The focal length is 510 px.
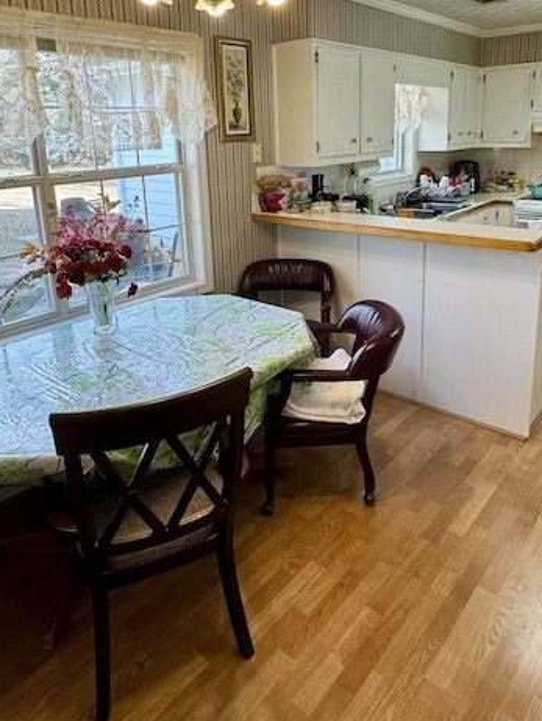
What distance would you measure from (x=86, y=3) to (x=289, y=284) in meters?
1.86

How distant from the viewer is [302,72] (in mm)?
2918

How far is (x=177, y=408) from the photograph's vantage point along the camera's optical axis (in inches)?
52.6

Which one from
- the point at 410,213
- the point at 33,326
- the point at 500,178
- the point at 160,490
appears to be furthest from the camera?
the point at 500,178

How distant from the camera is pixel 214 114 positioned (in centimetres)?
271

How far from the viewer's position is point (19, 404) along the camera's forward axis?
1741mm

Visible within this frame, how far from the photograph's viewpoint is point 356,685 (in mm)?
1710

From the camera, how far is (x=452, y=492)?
94.8 inches

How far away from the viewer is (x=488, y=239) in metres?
2.28

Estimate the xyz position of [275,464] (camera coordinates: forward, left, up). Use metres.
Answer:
(2.55, -0.03, -0.44)

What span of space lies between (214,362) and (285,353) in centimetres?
27

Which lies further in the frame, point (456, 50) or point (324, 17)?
point (456, 50)

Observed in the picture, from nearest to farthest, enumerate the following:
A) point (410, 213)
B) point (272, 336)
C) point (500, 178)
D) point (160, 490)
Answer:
1. point (160, 490)
2. point (272, 336)
3. point (410, 213)
4. point (500, 178)

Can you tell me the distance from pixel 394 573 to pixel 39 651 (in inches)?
47.1

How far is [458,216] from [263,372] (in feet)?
9.03

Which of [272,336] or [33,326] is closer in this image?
[272,336]

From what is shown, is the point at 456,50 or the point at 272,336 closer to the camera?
the point at 272,336

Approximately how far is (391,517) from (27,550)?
1362 millimetres

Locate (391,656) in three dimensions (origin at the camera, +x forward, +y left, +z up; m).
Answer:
(1.78, -0.38, -0.87)

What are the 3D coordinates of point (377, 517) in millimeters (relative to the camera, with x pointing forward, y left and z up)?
(2296, -452, -611)

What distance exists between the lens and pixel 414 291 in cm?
280

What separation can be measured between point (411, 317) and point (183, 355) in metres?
1.43

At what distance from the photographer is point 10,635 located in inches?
76.3
